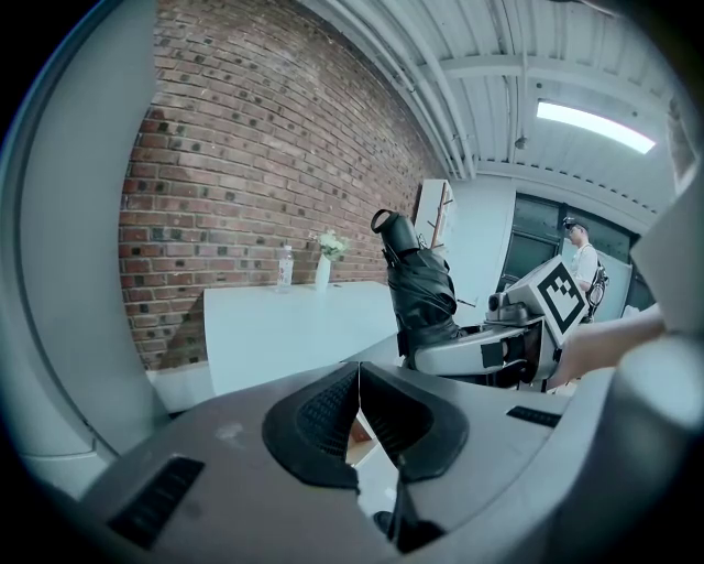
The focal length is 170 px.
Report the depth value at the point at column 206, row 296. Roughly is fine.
52 cm.
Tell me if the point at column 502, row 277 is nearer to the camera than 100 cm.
No.
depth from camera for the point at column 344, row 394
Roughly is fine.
8 cm.
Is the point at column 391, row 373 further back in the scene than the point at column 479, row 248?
No.
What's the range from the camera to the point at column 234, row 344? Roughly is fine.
35 cm.
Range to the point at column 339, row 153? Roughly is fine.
85 cm.
